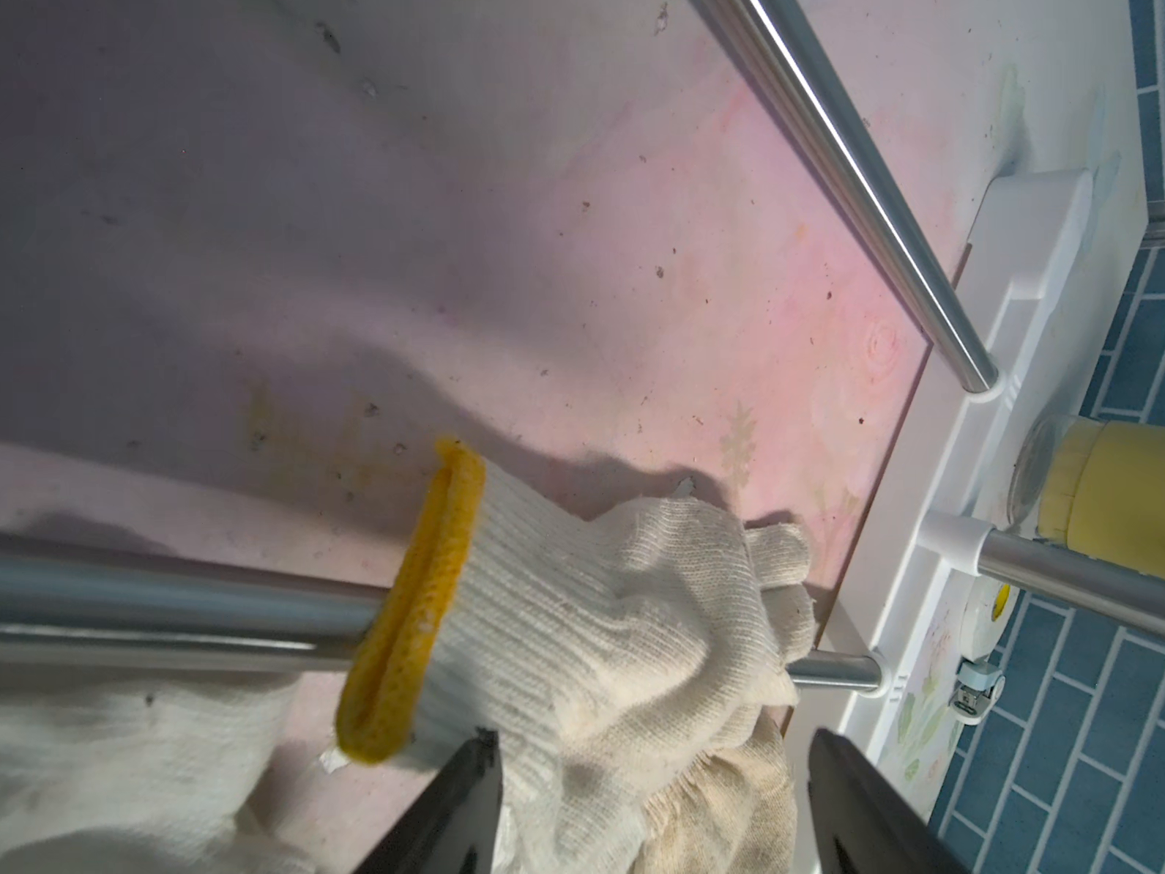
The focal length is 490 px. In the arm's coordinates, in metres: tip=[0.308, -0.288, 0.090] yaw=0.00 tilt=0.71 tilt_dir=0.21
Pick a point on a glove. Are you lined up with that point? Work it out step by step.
Glove: at (613, 637)
Where the gripper would land if lowered straight down: (575, 663)
Error right in the picture ~ 0.012 m
Error up in the picture ~ 0.001 m
Picture right, in the arm's axes = (cos(yaw), sin(yaw)) = (cos(0.00), sin(0.00)) = (1.000, 0.000)
Picture up, in the arm's axes = (-sin(yaw), cos(yaw)) = (0.000, 1.000)
Move = error right * picture right + error up * picture up = 0.012 * (1.000, 0.000) + 0.001 * (0.000, 1.000) = (0.012, 0.001) m
New position = tip + move = (0.308, -0.288) + (0.012, 0.001) = (0.320, -0.287) m
Length of the move = sqrt(0.012**2 + 0.001**2) = 0.012 m
Lined up (within 0.02 m)? 0.012 < 0.02, so yes
